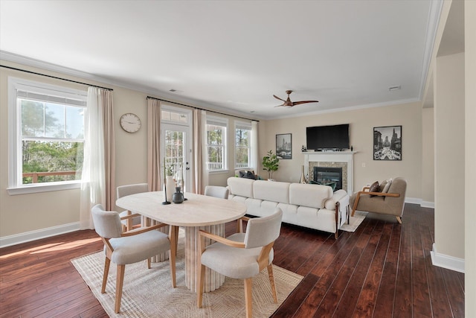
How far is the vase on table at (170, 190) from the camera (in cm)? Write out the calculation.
Opposite edges: (171, 175), (168, 201)
Actual size ~ 30.2 cm
Size in pixels = sqrt((171 - 168)**2 + (201 - 175)**2) = 26 px
Focal length ~ 210 px
Depth = focal length * actual size / size in pixels = 210 * 30.2 / 26 = 243.9 cm
